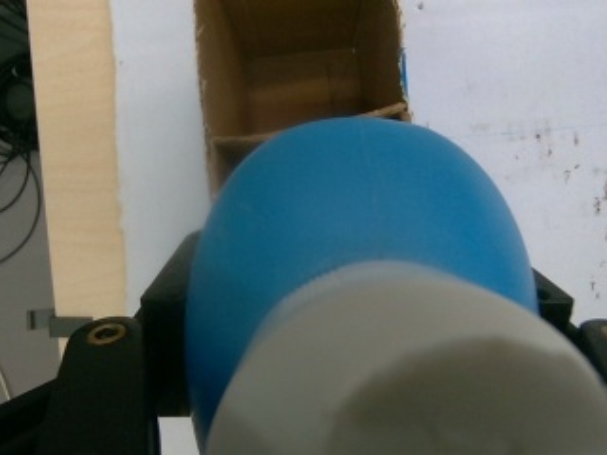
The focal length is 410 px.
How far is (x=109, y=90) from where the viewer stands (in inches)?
15.21

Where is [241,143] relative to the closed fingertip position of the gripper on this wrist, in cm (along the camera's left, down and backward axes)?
(3.8, -5.0, -9.0)

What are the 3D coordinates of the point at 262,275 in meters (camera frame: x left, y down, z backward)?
(0.008, 0.009, -0.079)

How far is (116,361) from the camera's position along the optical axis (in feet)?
0.24

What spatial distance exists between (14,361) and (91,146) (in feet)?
3.35

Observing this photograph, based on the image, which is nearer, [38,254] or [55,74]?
[55,74]

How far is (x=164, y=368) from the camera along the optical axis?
9.0cm

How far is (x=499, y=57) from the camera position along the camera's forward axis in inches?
13.90

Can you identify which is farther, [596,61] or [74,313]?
[74,313]

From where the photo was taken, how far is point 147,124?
0.37 m

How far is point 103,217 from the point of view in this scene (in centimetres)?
39.4

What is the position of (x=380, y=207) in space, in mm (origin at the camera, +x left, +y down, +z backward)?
(-15, -4, -82)

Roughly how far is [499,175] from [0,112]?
1.17 m

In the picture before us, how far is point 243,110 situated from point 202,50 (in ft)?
0.40

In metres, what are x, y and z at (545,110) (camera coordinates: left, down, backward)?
(-0.206, -0.100, -0.353)

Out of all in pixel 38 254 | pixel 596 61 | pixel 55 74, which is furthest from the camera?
pixel 38 254

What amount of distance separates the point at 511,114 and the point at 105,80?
370 mm

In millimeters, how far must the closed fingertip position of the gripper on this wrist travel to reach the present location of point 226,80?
185

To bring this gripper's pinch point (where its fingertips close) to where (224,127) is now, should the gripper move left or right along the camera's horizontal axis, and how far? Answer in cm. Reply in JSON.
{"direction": "left", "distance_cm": 5.4}

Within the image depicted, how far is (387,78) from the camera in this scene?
232 millimetres

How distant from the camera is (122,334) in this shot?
0.08m

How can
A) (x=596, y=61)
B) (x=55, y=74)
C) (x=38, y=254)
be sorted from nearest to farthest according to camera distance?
(x=596, y=61)
(x=55, y=74)
(x=38, y=254)

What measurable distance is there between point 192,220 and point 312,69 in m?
0.17

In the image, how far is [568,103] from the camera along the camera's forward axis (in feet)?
1.16

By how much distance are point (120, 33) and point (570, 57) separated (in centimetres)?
39.6

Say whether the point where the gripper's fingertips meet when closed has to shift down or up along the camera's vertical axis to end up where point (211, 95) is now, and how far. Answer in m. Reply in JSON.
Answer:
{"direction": "up", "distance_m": 0.077}
